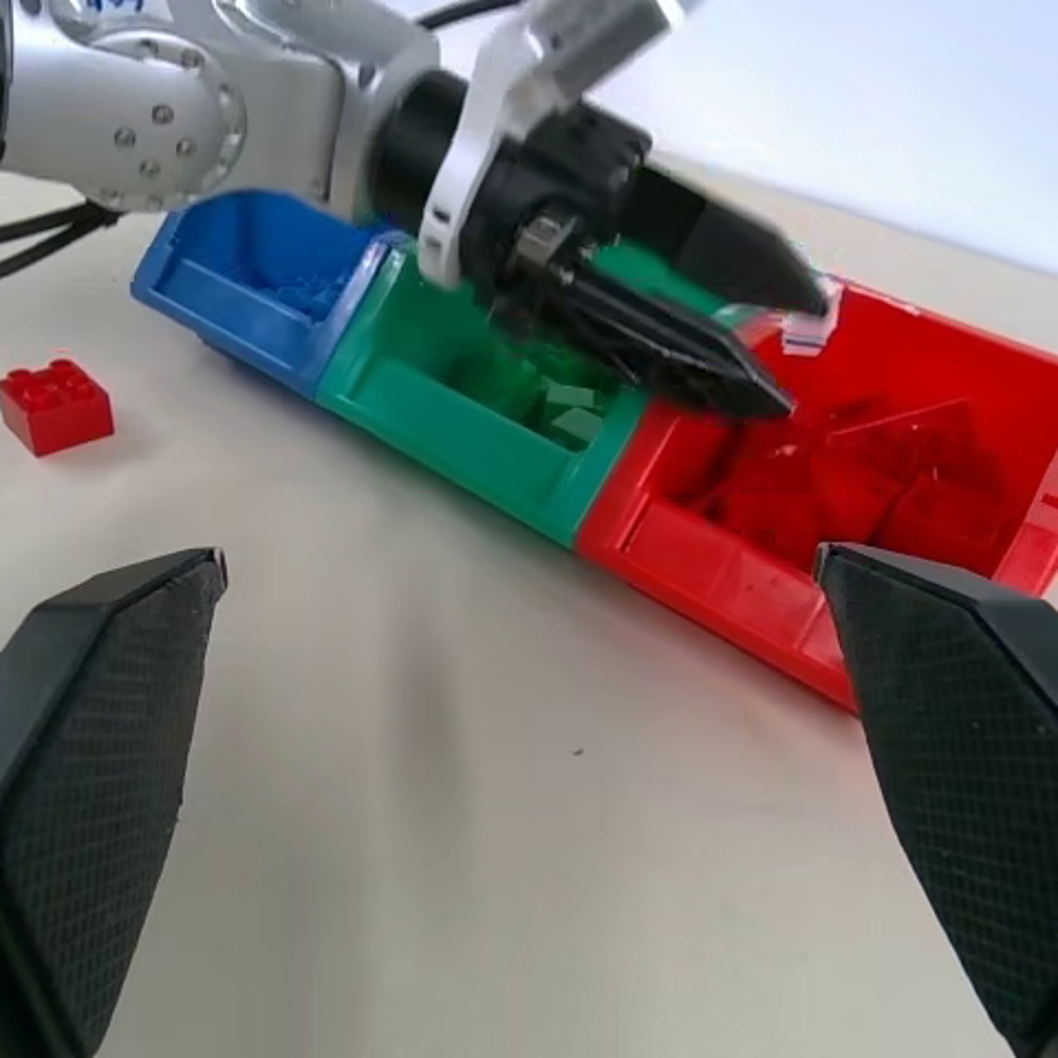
Looking through the camera, the dropped red block is about 32.4 centimetres away.
The real-world width of the dropped red block is close to 4.0 centimetres.
